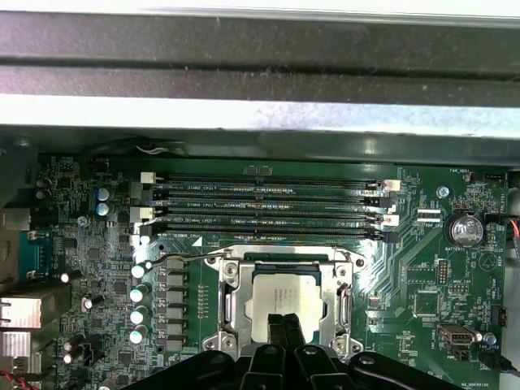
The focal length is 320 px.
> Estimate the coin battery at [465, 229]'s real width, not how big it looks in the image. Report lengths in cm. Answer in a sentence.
Side to side, the width of the coin battery at [465, 229] is about 2.4 centimetres.
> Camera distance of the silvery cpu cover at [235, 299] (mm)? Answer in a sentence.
The z-distance from the camera to the silvery cpu cover at [235, 299] is 197 millimetres.
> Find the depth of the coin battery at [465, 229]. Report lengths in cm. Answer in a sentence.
The camera is separated from the coin battery at [465, 229] by 20.0 centimetres.
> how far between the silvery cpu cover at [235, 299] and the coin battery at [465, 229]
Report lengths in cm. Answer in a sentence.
The distance of the silvery cpu cover at [235, 299] from the coin battery at [465, 229] is about 15.0 centimetres.
